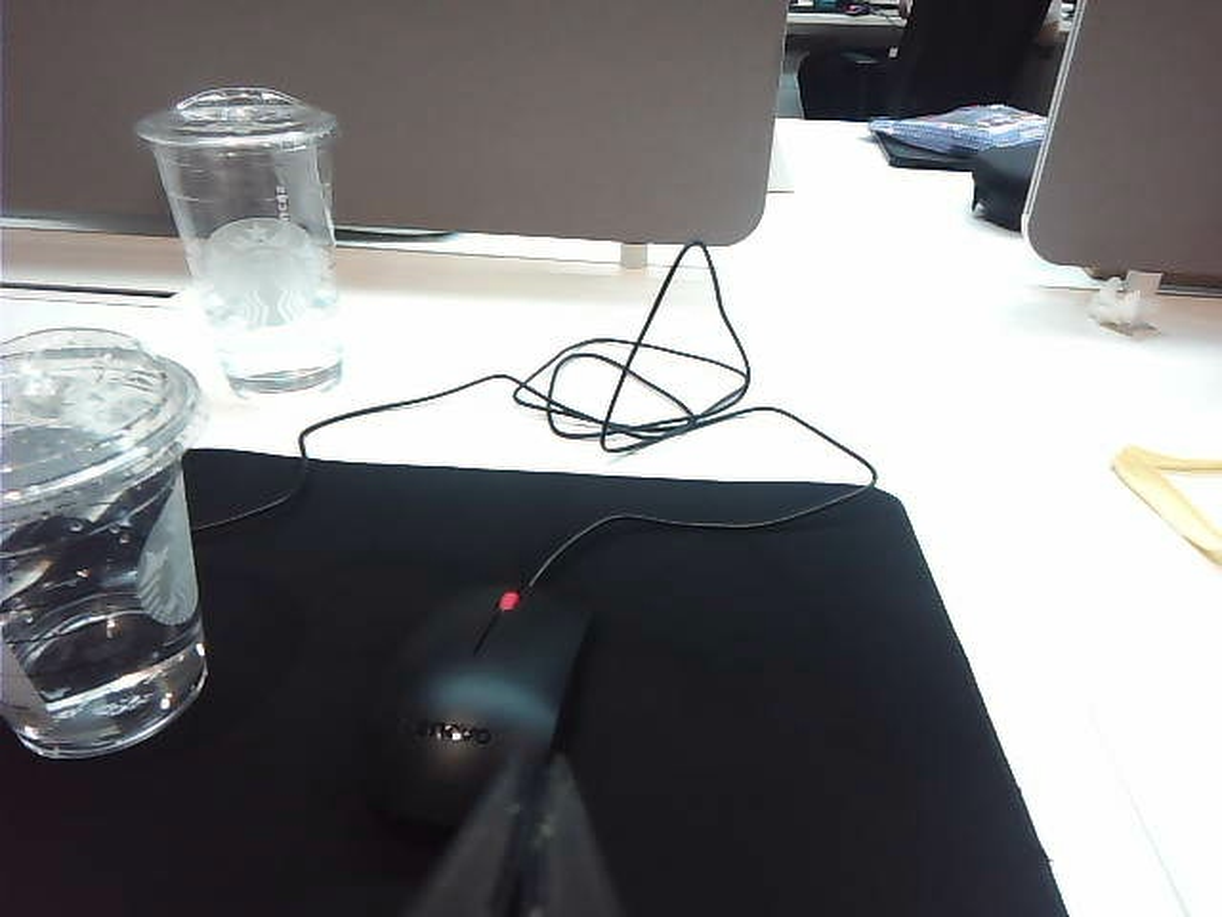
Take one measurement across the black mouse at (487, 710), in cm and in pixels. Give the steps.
True size ≈ 5.8 cm
Opposite edges: (386, 679), (554, 731)
Size in pixels = √((554 - 386)² + (731 - 679)²) = 176 px
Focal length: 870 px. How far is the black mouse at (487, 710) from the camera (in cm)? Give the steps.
Depth = focal length × true size / size in pixels = 870 × 5.8 / 176 = 28.7 cm
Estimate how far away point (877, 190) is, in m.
0.972
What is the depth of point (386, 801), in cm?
25.1
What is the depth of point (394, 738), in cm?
25.9
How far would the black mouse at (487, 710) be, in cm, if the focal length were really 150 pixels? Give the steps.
Depth = focal length × true size / size in pixels = 150 × 5.8 / 176 = 4.9 cm
